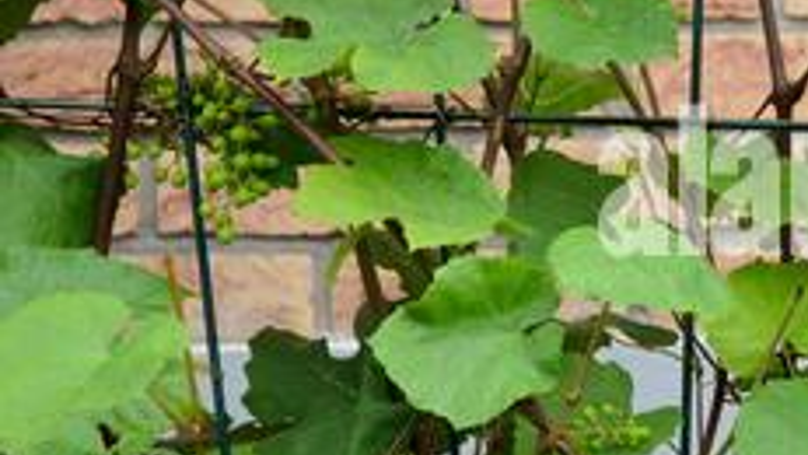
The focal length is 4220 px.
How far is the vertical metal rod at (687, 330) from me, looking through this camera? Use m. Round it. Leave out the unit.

2.3

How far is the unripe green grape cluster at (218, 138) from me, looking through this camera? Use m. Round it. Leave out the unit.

2.4

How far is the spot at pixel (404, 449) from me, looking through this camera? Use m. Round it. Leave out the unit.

2.4

